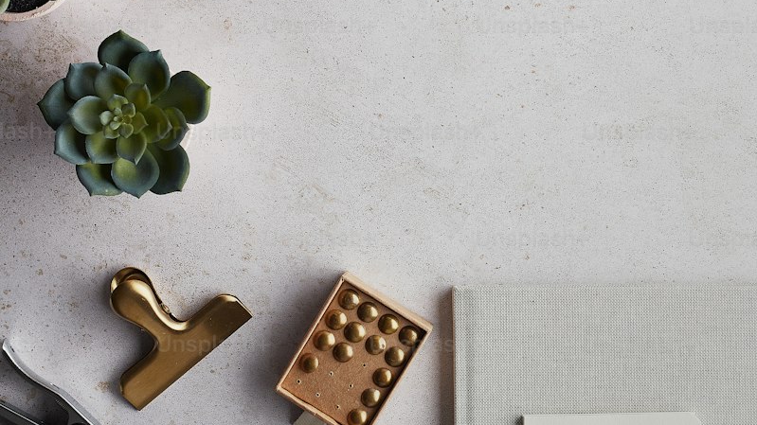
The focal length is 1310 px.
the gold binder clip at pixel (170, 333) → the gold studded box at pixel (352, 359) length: 0.093 m.
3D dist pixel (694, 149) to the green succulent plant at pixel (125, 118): 0.289 m.
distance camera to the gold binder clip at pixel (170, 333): 0.657 m.
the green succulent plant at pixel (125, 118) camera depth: 0.620 m.
